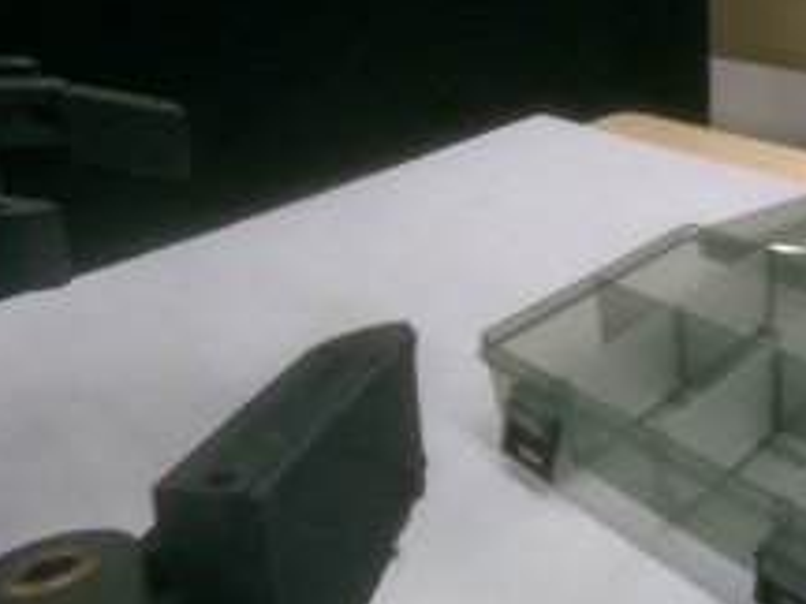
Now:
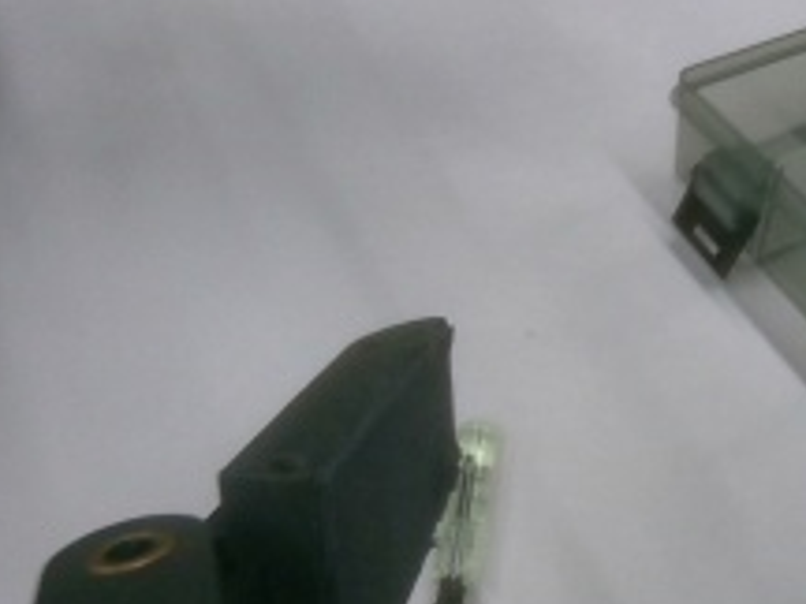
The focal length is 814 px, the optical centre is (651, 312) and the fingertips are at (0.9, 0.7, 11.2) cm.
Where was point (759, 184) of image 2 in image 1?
[554, 397]
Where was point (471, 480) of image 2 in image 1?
out of view
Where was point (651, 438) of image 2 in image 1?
out of view
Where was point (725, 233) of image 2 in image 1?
[541, 444]
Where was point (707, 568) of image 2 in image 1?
out of view
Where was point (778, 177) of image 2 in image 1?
[565, 387]
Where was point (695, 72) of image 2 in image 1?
[494, 332]
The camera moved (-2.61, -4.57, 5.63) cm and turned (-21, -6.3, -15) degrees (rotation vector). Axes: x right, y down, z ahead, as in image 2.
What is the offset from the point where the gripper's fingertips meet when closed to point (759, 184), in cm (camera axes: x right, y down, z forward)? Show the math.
Match in image 1: (554, 397)
Lens distortion: small
With the camera's turn undone = (554, 397) rotated by (21, 6.3, 15) degrees = (663, 80)
Parallax in y = 80 − 184 = -104 px
Pixels from centre = 80 − 312 = -232 px
Depth = (focal length × move down − pixels from centre × move ahead) ÷ parallax = (814 × (-4.57) − (-232) × 5.63) ÷ (-104) = (-3719.98 − (-1306.16)) ÷ (-104) = -2413.82 ÷ (-104) = 23.2 cm
Right of the camera = (x − centre x) × depth ÷ focal length = (759 − 651) × 23.2 ÷ 814 = 3.1 cm
Down from the camera = (y − centre y) × depth ÷ focal length = (184 − 312) × 23.2 ÷ 814 = -3.6 cm
Offset = (right, down, depth) − fingertips = (3.1, -3.6, 23.2) − (0.9, 0.7, 11.2) = (2.2, -4.3, 12.0) cm
Between the fingers? no
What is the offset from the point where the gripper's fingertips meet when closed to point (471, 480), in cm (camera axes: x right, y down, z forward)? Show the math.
Match in image 1: out of view, so can't triangulate
Estimated depth ≈ 20.3 cm
Right of the camera = (x − centre x) × depth ÷ focal length = (471 − 651) × 20.3 ÷ 814 = -4.5 cm
Down from the camera = (y − centre y) × depth ÷ focal length = (480 − 312) × 20.3 ÷ 814 = 4.2 cm
Offset = (right, down, depth) − fingertips = (-4.5, 4.2, 20.3) − (0.9, 0.7, 11.2) = (-5.4, 3.5, 9.1) cm
Between the fingers? no
